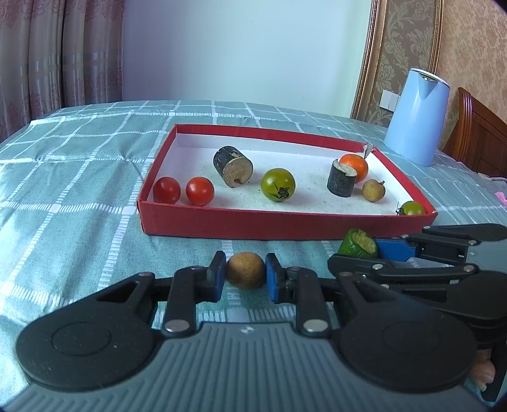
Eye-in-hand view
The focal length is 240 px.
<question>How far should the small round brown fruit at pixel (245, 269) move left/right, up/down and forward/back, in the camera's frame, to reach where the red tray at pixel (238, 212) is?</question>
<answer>0.5 centimeters to the left, 3.2 centimeters up and 3.3 centimeters forward.</answer>
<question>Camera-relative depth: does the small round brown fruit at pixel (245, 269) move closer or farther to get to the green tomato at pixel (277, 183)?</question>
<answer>Farther.</answer>
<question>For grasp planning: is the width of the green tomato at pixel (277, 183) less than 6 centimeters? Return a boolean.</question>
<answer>True</answer>
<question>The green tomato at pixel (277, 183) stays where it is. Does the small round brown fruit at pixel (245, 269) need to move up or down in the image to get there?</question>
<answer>Up.</answer>
